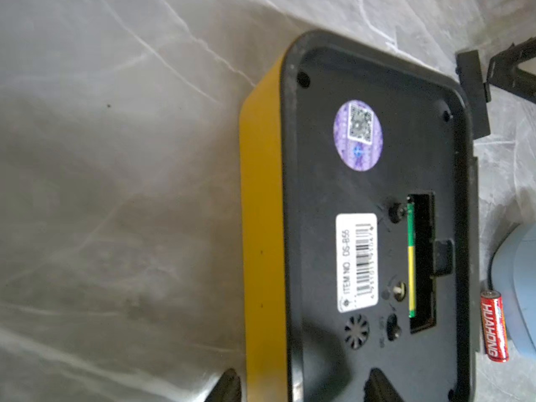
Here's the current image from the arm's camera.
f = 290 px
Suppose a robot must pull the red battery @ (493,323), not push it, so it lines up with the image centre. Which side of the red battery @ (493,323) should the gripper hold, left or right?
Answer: Left
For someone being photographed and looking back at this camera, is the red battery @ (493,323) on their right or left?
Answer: Left
